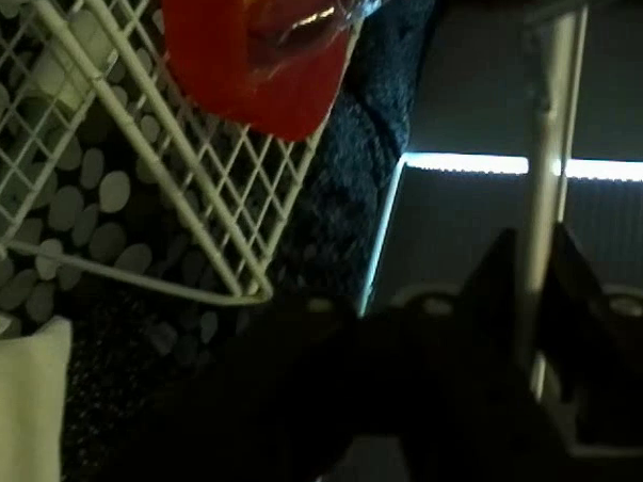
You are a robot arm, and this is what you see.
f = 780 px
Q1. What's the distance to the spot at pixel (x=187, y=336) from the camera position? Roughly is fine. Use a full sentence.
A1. The distance between the camera and the spot at pixel (x=187, y=336) comes out to 98 centimeters.

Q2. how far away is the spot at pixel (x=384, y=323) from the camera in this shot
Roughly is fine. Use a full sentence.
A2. Measured from the camera, the spot at pixel (x=384, y=323) is 12 centimeters away.

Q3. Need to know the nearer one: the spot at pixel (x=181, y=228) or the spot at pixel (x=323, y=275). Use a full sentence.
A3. Of the two, the spot at pixel (x=181, y=228) and the spot at pixel (x=323, y=275), the one nearest the camera is the spot at pixel (x=181, y=228).

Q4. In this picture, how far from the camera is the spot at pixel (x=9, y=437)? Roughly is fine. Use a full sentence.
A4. The camera depth at the spot at pixel (x=9, y=437) is 39 centimeters.

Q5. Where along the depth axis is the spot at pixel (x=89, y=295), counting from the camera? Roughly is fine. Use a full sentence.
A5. The range from the camera to the spot at pixel (x=89, y=295) is 82 centimeters.

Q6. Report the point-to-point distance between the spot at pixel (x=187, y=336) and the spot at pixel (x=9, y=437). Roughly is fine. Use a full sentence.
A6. The spot at pixel (x=187, y=336) and the spot at pixel (x=9, y=437) are 59 centimeters apart.

